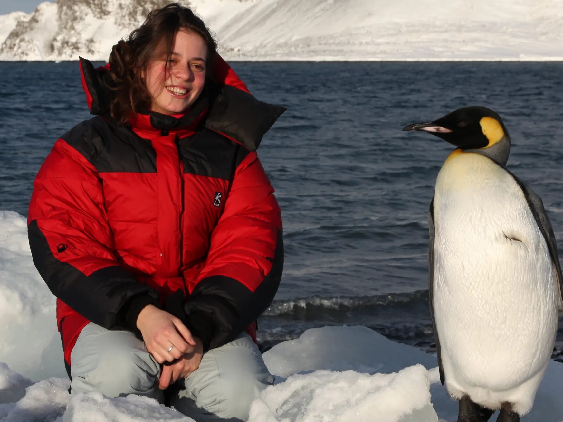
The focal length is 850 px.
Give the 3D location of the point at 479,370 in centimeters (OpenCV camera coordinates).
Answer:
(62, 50, 265)

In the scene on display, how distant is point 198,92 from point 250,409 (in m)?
1.02

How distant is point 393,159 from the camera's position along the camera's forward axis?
43.3 feet

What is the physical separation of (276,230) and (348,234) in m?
5.65

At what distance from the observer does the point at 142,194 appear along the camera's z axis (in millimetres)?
2680

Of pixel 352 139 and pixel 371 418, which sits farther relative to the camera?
pixel 352 139

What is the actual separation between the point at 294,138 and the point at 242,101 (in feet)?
44.7

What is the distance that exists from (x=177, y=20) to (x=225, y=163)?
1.58 ft

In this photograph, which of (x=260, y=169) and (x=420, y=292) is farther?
(x=420, y=292)

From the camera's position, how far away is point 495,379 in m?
2.64

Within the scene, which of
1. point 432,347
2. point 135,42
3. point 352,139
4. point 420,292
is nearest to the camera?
point 135,42

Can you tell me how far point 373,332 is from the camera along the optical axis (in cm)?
443

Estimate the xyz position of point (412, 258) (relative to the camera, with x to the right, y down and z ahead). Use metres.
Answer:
(1.16, 0.43, 7.54)

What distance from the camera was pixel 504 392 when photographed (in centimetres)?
267

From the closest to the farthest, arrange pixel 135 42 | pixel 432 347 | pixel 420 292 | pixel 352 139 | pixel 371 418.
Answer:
pixel 371 418
pixel 135 42
pixel 432 347
pixel 420 292
pixel 352 139

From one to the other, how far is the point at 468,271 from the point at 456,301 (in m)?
0.11

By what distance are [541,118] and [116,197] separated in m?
19.6

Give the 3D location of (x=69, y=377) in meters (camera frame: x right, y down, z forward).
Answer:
(-0.79, 0.62, 3.29)

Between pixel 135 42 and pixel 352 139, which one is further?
pixel 352 139

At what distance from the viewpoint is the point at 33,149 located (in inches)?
598

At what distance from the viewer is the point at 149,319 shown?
2459mm

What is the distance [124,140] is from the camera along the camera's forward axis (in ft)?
8.95

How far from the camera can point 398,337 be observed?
18.5 feet
